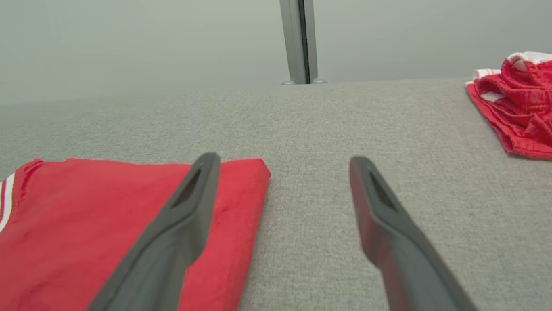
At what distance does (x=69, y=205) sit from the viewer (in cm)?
23.3

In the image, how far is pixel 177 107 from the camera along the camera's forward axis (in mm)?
426

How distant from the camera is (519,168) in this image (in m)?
0.243

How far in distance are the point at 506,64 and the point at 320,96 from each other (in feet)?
0.641

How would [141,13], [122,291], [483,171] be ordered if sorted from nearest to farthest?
1. [122,291]
2. [483,171]
3. [141,13]

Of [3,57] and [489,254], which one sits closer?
[489,254]

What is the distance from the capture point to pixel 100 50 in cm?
79.5

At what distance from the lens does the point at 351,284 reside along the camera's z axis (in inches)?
7.45

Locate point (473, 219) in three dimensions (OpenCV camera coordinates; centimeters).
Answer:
(13.0, 4.2, 21.3)

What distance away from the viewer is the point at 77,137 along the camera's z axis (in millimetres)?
385

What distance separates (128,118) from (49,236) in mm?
225

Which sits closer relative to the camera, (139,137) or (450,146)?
(450,146)

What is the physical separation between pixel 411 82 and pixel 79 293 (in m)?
0.397

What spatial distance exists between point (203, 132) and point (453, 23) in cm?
54.6

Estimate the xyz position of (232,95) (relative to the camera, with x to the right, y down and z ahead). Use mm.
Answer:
(-59, -82, 445)

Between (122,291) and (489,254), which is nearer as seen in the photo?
(122,291)

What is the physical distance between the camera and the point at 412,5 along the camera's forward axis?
0.610 meters

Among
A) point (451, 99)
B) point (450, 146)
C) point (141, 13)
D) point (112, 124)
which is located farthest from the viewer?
point (141, 13)

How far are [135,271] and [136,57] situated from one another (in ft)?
2.692

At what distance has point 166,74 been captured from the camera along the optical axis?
2.614 feet

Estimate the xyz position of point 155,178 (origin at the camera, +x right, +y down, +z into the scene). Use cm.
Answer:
(-9.0, 1.7, 25.1)

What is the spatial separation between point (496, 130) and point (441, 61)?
44.0cm

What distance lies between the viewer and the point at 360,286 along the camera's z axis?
0.188 meters
